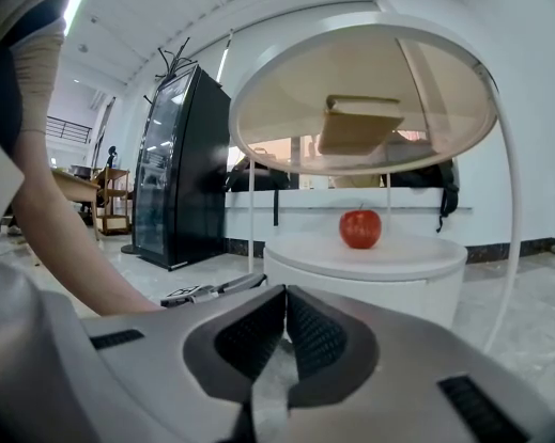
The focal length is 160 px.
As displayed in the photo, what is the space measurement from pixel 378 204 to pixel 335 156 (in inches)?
14.81

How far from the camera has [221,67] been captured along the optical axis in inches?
51.03

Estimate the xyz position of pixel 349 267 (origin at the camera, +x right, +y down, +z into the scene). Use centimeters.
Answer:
(8.5, 5.6, 18.1)

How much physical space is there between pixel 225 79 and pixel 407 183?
1857 mm

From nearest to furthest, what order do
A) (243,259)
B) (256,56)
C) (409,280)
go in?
(409,280), (243,259), (256,56)

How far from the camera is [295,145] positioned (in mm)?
424

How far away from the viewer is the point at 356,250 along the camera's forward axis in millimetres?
267

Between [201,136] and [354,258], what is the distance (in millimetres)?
924

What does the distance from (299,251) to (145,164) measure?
97.0 cm

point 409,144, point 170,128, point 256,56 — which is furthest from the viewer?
point 256,56

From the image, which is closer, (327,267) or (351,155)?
(327,267)

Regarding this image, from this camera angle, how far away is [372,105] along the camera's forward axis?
24.2 cm

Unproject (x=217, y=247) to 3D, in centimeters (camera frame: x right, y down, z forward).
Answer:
(-37.5, 16.4, 99.2)

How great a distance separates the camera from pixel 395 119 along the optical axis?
241 mm

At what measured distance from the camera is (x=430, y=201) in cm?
58.0

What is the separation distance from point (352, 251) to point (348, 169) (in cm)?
45.3

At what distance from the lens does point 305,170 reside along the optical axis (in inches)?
23.52

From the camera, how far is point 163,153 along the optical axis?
0.674 meters

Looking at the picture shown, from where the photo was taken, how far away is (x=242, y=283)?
0.909 feet

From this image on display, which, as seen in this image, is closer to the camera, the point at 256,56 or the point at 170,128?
the point at 170,128

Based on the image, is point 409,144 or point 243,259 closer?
point 409,144

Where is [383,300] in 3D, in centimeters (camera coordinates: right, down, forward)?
(12.0, 9.5, 15.8)

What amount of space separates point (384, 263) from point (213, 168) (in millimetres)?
957
